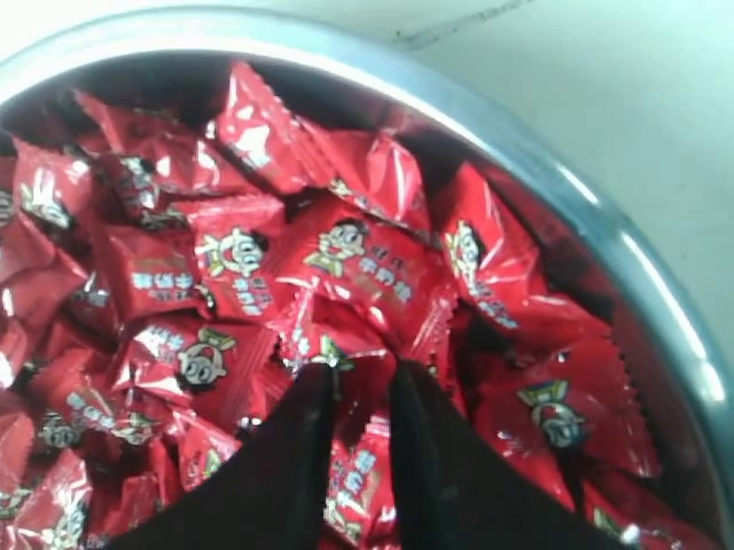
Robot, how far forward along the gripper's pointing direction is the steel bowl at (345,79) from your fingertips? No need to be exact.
0.01 m or so.

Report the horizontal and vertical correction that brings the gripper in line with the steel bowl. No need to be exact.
0.00 m to the left and 0.06 m up, then it's aligned.

